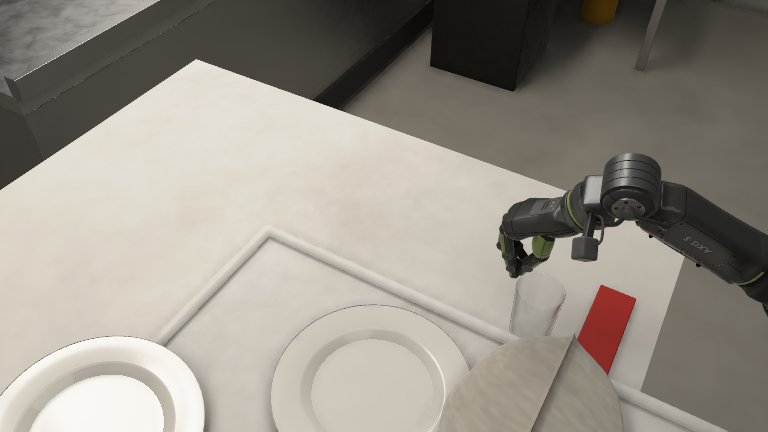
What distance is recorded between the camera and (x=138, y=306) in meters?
1.045

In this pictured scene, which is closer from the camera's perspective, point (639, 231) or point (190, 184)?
point (639, 231)

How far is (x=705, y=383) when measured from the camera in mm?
1993

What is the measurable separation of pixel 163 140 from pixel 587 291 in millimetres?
896

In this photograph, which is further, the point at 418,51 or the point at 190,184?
the point at 418,51

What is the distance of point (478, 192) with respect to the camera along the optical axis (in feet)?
4.087

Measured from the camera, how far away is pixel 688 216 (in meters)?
0.753

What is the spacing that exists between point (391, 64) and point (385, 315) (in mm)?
2486

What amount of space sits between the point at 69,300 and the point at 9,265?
0.487 ft

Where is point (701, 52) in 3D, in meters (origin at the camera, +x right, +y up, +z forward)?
(1.674, 0.862, 3.395)

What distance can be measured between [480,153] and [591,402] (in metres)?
2.006

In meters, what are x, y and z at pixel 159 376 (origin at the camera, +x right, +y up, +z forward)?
(-0.313, -0.224, 0.898)

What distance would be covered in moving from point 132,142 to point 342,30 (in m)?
1.583

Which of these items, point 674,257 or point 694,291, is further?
point 694,291

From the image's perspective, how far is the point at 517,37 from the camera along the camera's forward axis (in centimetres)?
292.3

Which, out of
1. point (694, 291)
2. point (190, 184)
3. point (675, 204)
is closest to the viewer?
point (675, 204)

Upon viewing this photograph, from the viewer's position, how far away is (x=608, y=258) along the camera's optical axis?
44.38 inches

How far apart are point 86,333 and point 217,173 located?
15.95 inches

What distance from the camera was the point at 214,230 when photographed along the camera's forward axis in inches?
45.97

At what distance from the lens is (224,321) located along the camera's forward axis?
99.0cm

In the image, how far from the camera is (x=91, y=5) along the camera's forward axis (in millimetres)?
1880

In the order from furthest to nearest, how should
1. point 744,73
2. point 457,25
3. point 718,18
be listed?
point 718,18, point 744,73, point 457,25

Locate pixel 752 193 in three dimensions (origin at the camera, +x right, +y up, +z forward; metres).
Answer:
(1.496, 0.091, 2.615)
